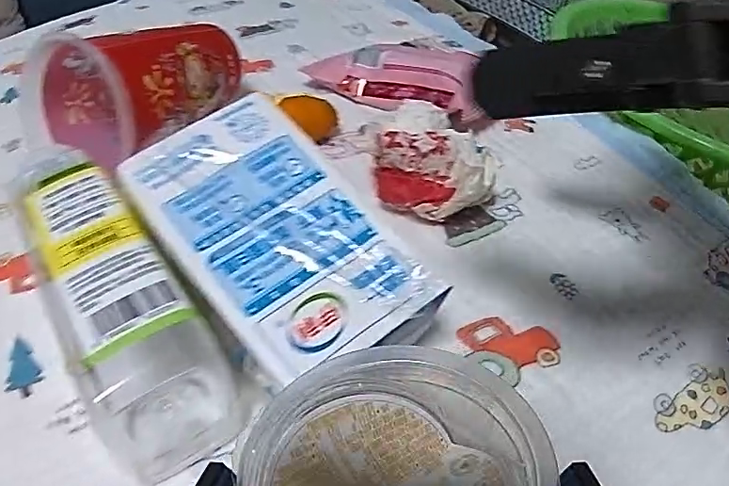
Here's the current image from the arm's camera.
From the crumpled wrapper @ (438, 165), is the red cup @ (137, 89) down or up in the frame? up
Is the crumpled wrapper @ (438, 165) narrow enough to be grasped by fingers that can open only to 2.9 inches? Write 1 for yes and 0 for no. 1
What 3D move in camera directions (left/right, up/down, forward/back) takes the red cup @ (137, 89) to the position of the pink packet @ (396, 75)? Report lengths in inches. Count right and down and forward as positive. [+4.8, -1.6, +3.6]
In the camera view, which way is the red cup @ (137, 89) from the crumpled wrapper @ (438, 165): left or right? left
